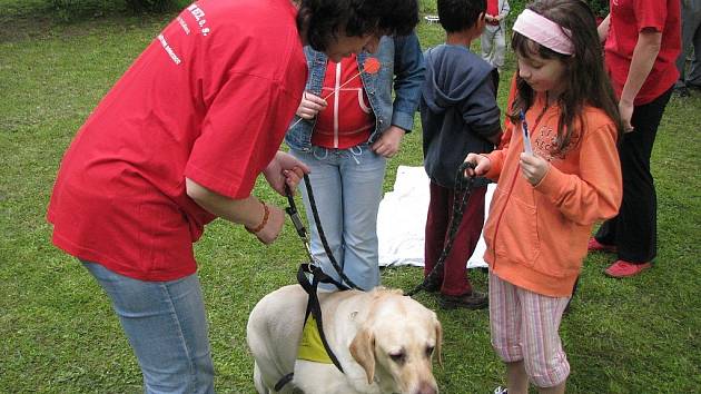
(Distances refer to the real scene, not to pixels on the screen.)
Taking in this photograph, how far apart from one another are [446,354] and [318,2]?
7.68 feet

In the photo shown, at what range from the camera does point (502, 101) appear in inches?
295

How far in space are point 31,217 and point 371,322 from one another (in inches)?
145

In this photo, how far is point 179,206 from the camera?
1.78 meters

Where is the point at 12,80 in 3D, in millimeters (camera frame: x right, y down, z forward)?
(-4468, -1538, 8180)

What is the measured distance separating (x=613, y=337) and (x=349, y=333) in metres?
1.95

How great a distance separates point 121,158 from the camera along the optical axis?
5.60 ft

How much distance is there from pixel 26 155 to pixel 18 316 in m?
2.71

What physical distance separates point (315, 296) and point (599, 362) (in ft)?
6.11

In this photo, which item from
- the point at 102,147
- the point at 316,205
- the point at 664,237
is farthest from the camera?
the point at 664,237

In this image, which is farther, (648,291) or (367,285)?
(648,291)

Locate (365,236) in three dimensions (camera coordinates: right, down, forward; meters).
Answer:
(0.08, 0.20, 3.18)

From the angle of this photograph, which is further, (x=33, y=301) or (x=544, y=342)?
(x=33, y=301)

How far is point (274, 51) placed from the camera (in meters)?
1.56

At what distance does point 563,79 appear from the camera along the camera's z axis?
7.61 feet

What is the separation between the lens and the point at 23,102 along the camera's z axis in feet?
24.2

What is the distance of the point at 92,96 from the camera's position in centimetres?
768

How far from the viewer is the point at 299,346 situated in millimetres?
2500

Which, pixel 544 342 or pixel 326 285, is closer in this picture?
pixel 544 342

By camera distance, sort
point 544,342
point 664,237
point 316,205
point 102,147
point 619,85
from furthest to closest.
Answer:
point 664,237 > point 619,85 > point 316,205 > point 544,342 > point 102,147

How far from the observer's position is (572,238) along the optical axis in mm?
2404

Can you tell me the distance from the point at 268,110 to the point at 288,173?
92 cm

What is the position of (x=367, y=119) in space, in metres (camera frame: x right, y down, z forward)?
(0.08, -0.37, 2.96)
